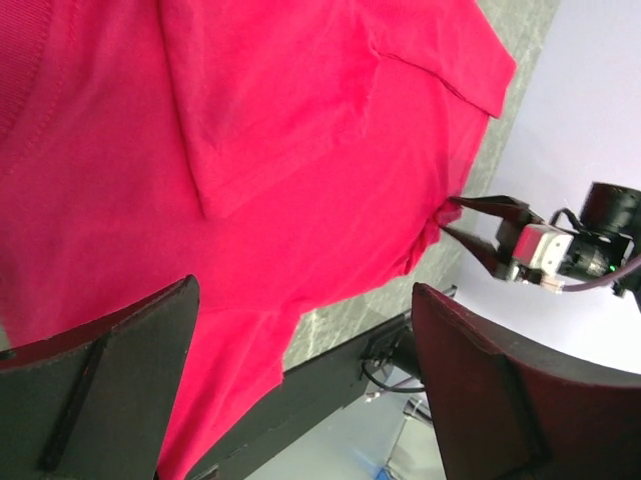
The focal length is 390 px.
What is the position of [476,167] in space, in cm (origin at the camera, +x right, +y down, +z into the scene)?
(26.3, -12.6, 65.4)

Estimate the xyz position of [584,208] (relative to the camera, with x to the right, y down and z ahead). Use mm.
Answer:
(323, -42, 473)

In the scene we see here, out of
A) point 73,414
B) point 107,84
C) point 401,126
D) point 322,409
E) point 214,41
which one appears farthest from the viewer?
point 322,409

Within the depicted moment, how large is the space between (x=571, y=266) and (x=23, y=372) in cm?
52.4

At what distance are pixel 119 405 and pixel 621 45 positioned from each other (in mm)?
889

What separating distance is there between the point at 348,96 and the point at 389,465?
104.8cm

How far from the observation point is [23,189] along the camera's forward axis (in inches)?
6.21

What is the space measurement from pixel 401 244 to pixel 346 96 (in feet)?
0.79

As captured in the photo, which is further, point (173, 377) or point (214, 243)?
point (214, 243)

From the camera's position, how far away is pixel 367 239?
0.42 metres

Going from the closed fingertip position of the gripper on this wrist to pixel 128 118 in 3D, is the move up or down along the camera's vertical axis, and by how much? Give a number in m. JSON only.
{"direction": "up", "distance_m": 0.076}

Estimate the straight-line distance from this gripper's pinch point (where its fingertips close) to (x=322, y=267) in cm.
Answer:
21.5

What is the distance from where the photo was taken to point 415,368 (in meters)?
0.59

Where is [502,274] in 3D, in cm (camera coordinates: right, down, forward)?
(21.7, 3.8, 46.2)

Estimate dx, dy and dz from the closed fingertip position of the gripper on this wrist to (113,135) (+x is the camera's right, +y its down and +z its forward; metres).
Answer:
(-0.089, -0.067, 0.030)

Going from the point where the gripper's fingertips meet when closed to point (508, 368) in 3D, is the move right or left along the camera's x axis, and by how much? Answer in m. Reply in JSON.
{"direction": "right", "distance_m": 0.042}

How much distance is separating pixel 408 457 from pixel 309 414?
696 millimetres

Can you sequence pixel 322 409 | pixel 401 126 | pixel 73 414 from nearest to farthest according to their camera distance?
pixel 73 414, pixel 401 126, pixel 322 409

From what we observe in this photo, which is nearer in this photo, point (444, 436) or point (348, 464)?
point (444, 436)

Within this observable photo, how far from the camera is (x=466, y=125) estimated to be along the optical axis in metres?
0.54

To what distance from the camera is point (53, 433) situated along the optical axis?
0.07 m

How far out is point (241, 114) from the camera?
0.23 metres

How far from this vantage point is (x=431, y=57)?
0.38 m

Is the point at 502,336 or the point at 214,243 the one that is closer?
the point at 502,336

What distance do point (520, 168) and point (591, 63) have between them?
20.9cm

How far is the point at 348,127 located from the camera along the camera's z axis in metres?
0.31

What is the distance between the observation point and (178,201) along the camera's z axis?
221 millimetres
